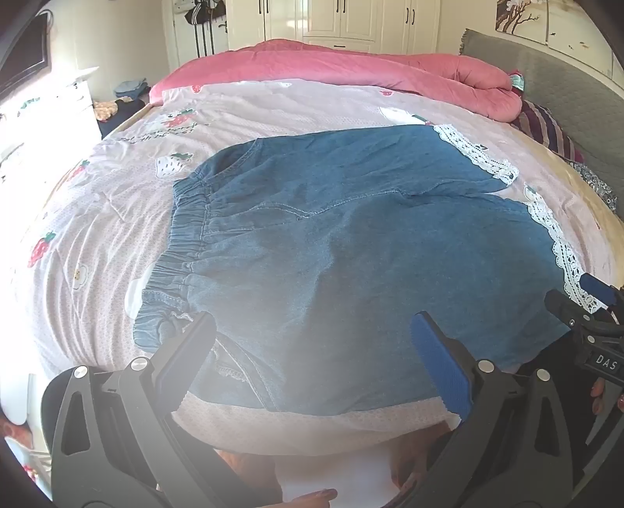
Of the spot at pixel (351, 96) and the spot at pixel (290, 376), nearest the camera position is the spot at pixel (290, 376).
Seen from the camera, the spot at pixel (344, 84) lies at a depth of 625 mm.
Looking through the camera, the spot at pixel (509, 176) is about 301 mm away.
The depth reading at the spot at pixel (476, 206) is 242 mm.
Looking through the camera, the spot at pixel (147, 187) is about 273 mm away.
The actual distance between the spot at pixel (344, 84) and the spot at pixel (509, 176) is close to 562 mm.
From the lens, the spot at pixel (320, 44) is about 1900 mm away.
